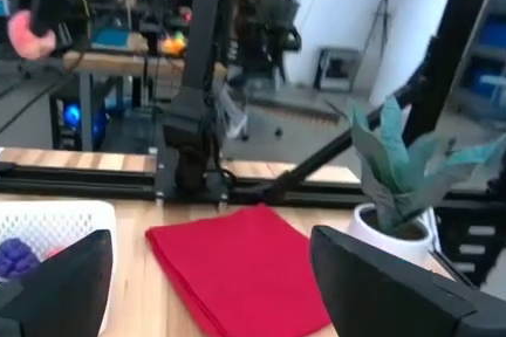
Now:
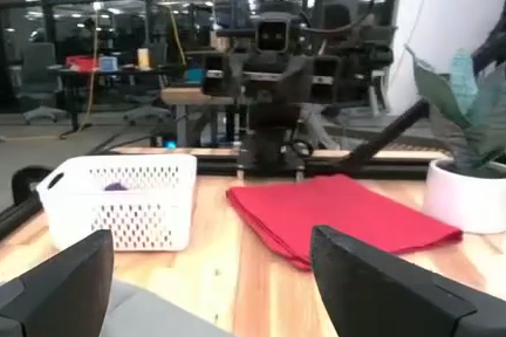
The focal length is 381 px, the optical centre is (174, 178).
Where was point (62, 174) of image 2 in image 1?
out of view
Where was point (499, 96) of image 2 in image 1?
[431, 171]
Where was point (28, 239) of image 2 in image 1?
out of view
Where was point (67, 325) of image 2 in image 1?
on the gripper
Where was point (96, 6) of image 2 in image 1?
out of view
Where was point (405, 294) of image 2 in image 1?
on the gripper
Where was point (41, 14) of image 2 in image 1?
out of view
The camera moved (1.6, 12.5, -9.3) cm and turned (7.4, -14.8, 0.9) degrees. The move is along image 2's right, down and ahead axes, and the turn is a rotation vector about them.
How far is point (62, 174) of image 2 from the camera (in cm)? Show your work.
Same point in image 1: out of view, so can't triangulate
Depth ≈ 53.9 cm
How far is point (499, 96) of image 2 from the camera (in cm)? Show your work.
Same point in image 1: (431, 171)
Lens distortion: small
With the camera's turn undone = (431, 171) rotated by (-7.4, 14.8, -0.9) degrees = (612, 219)
Parallax in y = 219 - 96 = 123 px
Pixels from centre = 219 - 178 = 41 px
Depth = (focal length · move down - pixels from centre · move ahead) / parallax = (381 · 12.5 - 41 · (-9.3)) / 123 = (4762.5 - (-381.3)) / 123 = 5143.8 / 123 = 41.8 cm
